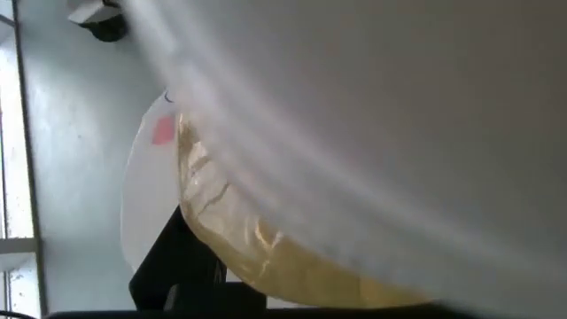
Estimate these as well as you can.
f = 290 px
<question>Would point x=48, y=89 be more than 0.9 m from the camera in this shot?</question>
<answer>Yes.</answer>
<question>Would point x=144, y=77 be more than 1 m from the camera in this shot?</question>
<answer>Yes.</answer>
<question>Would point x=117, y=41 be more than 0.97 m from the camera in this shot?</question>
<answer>Yes.</answer>
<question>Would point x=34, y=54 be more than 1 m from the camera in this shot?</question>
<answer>Yes.</answer>
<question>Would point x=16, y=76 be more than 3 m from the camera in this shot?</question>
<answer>No.</answer>
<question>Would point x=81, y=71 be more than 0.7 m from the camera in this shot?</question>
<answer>Yes.</answer>
